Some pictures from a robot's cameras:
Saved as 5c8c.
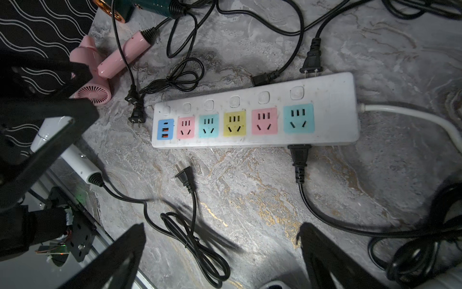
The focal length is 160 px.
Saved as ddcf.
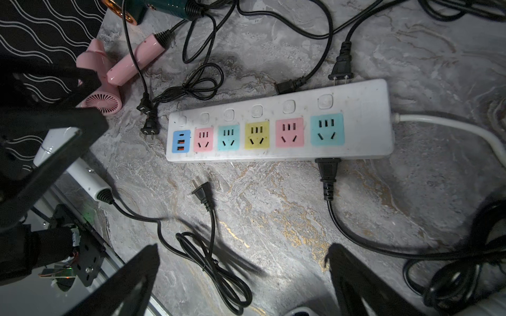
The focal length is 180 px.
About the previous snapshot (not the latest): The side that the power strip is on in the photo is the right.
